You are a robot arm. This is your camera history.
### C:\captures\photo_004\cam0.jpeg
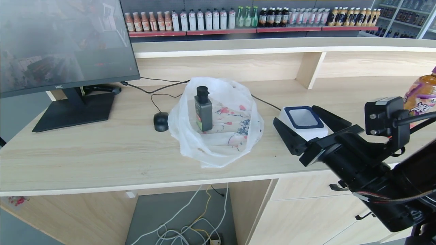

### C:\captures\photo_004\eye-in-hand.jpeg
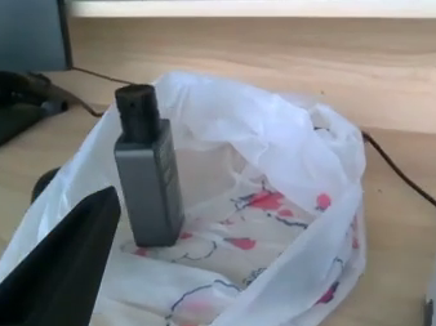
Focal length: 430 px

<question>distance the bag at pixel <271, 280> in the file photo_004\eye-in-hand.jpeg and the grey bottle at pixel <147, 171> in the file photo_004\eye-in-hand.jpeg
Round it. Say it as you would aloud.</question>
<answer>Thirteen centimetres.</answer>
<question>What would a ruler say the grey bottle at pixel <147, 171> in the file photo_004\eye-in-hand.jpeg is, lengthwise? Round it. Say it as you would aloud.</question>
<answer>Fourteen centimetres.</answer>
